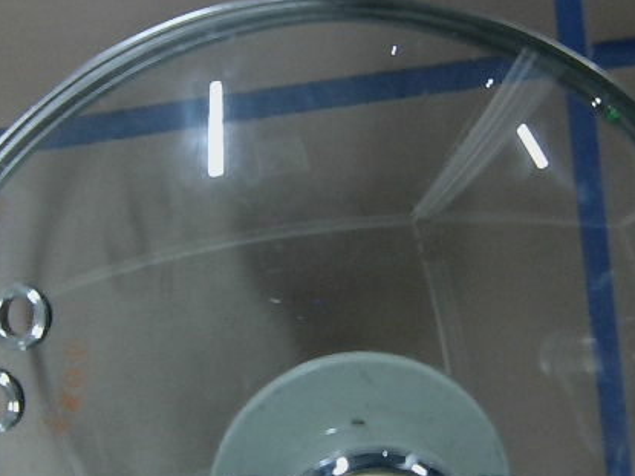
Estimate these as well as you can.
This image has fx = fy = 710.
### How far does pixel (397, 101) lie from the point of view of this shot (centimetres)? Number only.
25.1

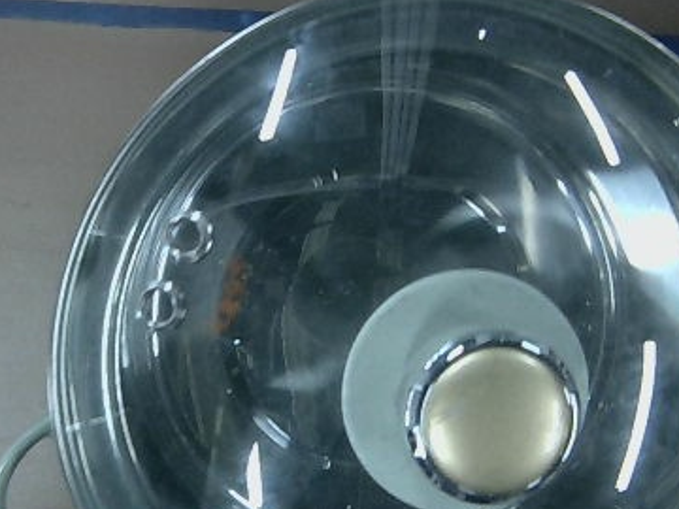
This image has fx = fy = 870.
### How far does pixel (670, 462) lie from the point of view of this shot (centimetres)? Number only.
31.2

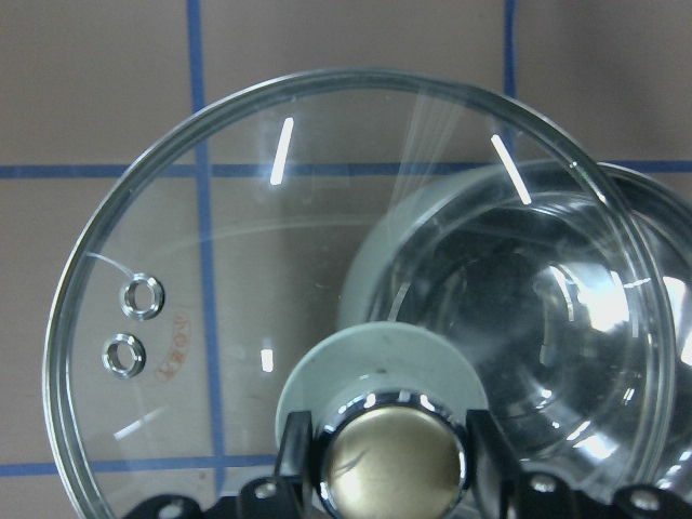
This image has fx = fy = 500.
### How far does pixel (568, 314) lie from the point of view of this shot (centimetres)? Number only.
26.9

